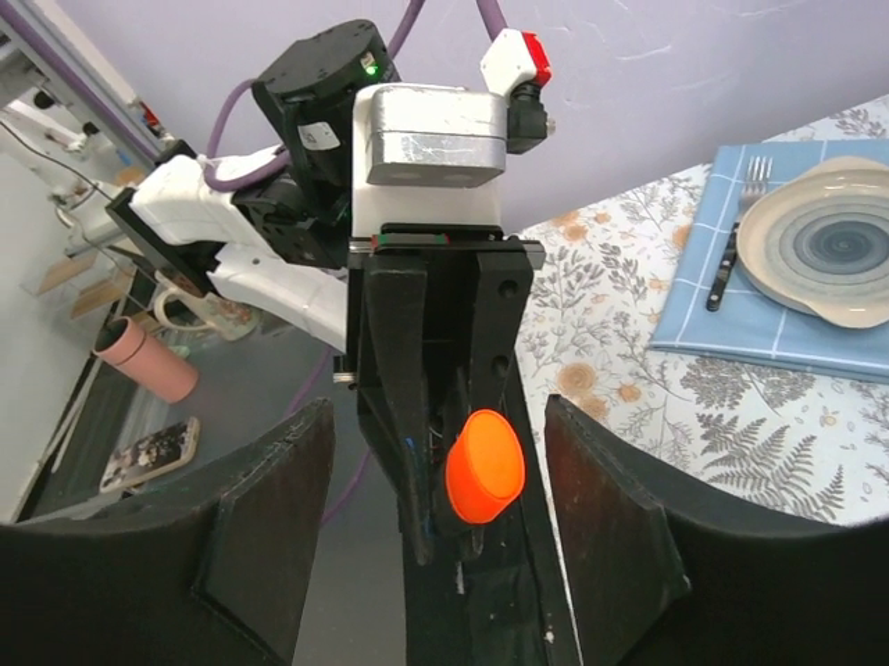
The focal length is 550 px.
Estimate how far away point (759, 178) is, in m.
0.606
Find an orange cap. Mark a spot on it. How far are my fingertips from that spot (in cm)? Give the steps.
Where the fingertips would meet: pixel (439, 409), depth ≈ 14.9 cm
Orange cap: pixel (486, 461), depth ≈ 14.6 cm
Forward = object depth − fingertip depth = 14.6 − 14.9 = -0.3 cm
Right of the fingertips ≈ 1.3 cm
Down from the fingertips ≈ 1.4 cm
Distance = √(forward² + right² + down²) = √((-0.3)² + 1.3² + 1.4²) = 1.9 cm
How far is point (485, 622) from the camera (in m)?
0.452
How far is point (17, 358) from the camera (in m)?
2.089
